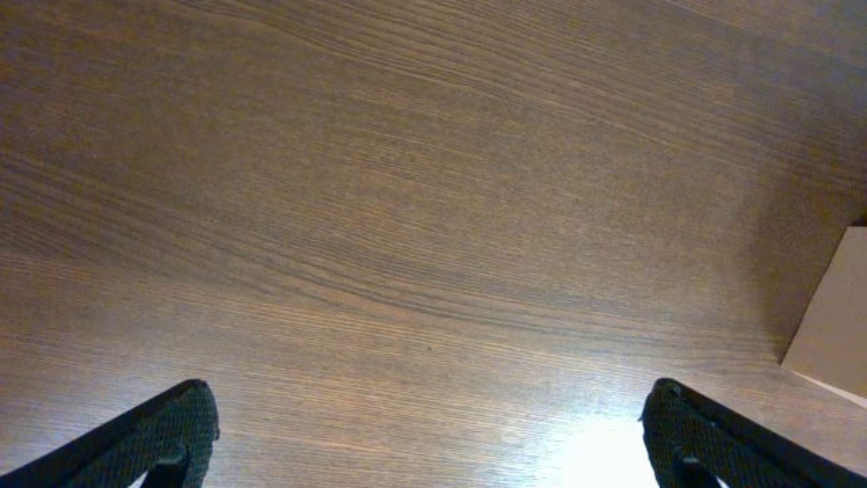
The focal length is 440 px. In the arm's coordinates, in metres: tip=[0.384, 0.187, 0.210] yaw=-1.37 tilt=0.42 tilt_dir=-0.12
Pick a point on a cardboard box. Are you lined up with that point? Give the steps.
Cardboard box: at (827, 357)
Spot straight below the gripper: (389, 275)
Offset right in the picture ≈ 0.355 m
Offset up in the picture ≈ -0.067 m
Picture right, in the arm's axes = (cos(yaw), sin(yaw)) = (cos(-1.37), sin(-1.37)) = (0.199, -0.980)
Picture up, in the arm's axes = (-sin(yaw), cos(yaw)) = (0.980, 0.199)
Move = offset right · picture right + offset up · picture up = 0.355 · (0.199, -0.980) + (-0.067) · (0.980, 0.199) = (0.005, -0.361) m
Goal = tip + move = (0.384, 0.187) + (0.005, -0.361) = (0.389, -0.174) m
Distance to move = √(0.005² + (-0.361)²) = 0.361 m
Lined up (within 0.02 m)? 0.361 ≥ 0.02, so no
